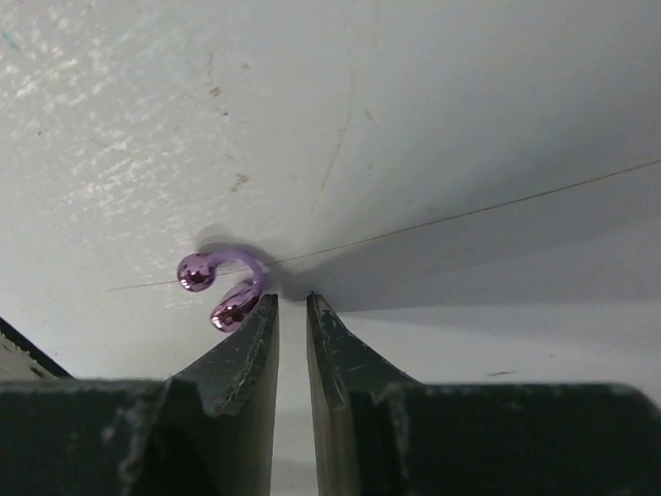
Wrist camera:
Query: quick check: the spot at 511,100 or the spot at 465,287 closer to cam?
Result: spot at 511,100
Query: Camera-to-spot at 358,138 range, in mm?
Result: 105
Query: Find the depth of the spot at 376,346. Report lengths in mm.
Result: 158
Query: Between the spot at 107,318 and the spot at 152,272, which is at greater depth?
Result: spot at 107,318
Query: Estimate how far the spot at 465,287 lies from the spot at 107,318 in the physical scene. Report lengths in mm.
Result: 153
